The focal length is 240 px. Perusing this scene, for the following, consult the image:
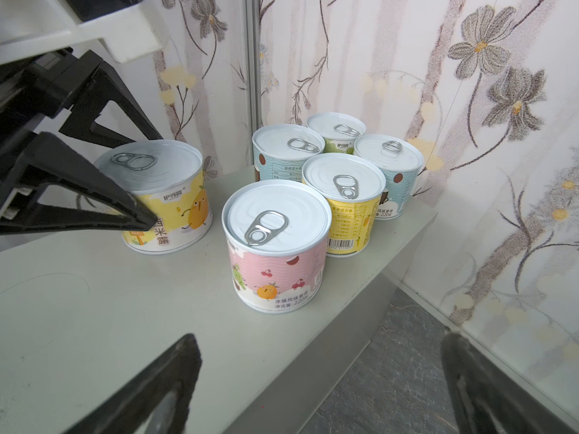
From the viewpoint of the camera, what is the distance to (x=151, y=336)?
17.8 cm

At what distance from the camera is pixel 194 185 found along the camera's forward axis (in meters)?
0.212

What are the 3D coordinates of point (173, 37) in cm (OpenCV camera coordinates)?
(-28.6, -42.4, 64.6)

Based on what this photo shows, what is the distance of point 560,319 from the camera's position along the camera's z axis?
0.404 meters

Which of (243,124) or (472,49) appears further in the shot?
(243,124)

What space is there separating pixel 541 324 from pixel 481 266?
14.1 centimetres

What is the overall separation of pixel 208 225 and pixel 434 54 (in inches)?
18.84

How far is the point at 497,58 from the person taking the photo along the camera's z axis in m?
0.348

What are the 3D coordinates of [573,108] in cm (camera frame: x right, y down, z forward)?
(41.3, -14.8, 30.2)

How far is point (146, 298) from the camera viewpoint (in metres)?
0.198

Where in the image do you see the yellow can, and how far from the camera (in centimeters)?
[185,210], 21.4 centimeters

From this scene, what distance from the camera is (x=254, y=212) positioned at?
178 mm

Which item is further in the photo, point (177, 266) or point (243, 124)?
point (243, 124)

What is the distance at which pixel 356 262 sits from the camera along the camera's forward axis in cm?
22.3

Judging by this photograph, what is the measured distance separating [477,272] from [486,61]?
15.27 inches

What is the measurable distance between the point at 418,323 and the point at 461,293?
120 mm

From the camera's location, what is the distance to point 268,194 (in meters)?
0.194

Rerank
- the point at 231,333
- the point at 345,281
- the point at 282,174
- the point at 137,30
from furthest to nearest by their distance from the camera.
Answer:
the point at 282,174
the point at 345,281
the point at 231,333
the point at 137,30
